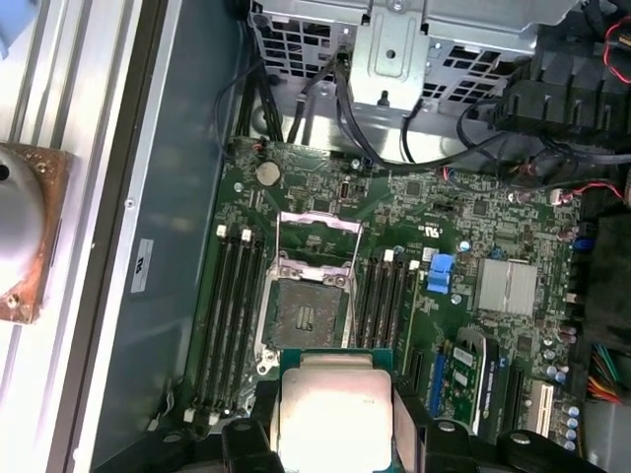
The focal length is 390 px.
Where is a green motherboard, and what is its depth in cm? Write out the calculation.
Location: (325, 241)
Opposite edges: (202, 279), (565, 300)
Size in pixels = sqrt((565 - 202)^2 + (300 - 279)^2) = 364 px
Physical size ≈ 30.2 cm
Distance from the camera = focal length * physical size / size in pixels = 390 * 30.2 / 364 = 32.4 cm
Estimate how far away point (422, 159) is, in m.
0.346
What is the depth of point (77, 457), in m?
0.172
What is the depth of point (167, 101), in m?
0.211
